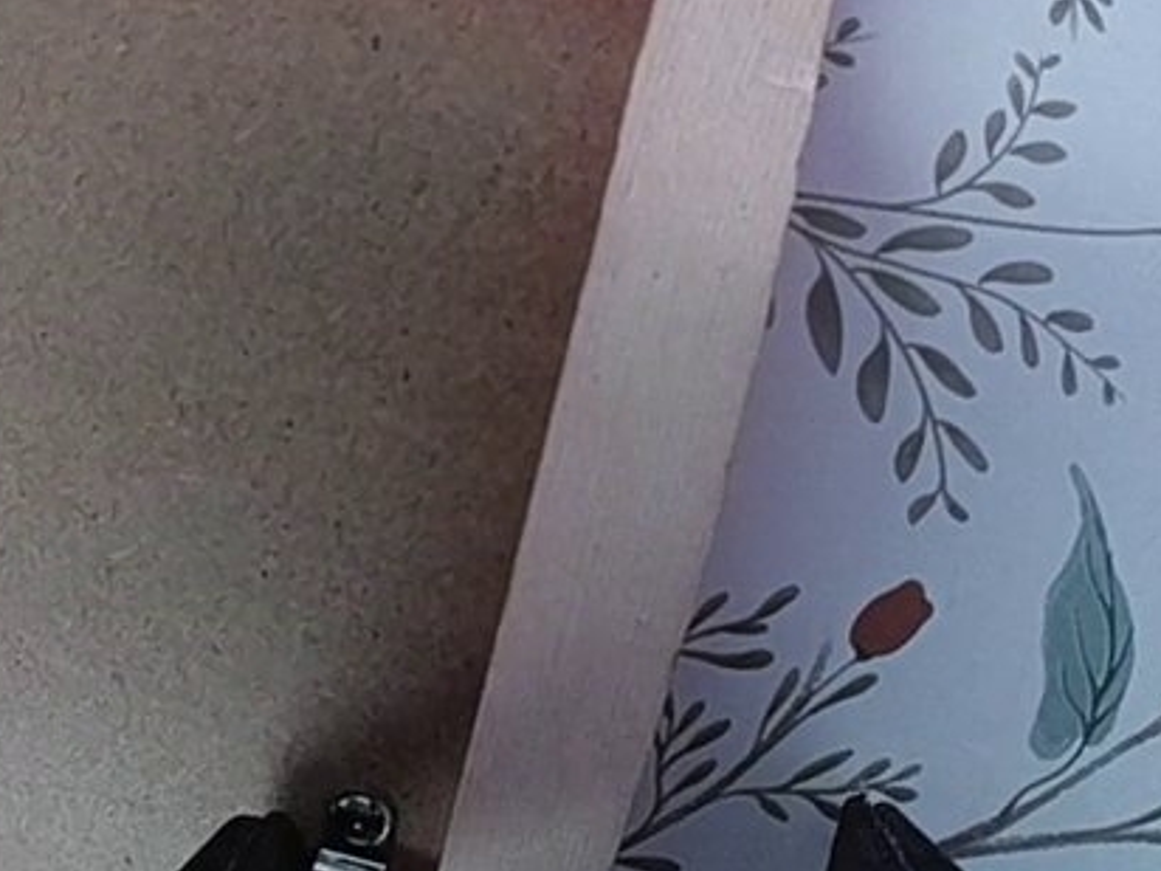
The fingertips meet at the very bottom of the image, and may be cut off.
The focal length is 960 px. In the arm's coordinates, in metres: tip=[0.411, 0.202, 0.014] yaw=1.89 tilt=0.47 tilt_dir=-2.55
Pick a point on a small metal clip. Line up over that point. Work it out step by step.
Small metal clip: at (353, 858)
Where the gripper would land: (561, 865)
Offset right in the picture ~ -0.025 m
Offset up in the picture ~ -0.003 m
Picture right, in the arm's axes = (cos(yaw), sin(yaw)) = (cos(1.89), sin(1.89)) = (-0.314, 0.949)
Picture up, in the arm's axes = (-sin(yaw), cos(yaw)) = (-0.949, -0.314)
Move = offset right * picture right + offset up * picture up = -0.025 * (-0.314, 0.949) + (-0.003) * (-0.949, -0.314) = (0.011, -0.023) m
Goal = tip + move = (0.411, 0.202) + (0.011, -0.023) = (0.422, 0.179) m
Distance to move = sqrt(0.011**2 + (-0.023)**2) = 0.025 m
Lined up to begin with (within 0.02 m)? 0.025 >= 0.02, so no
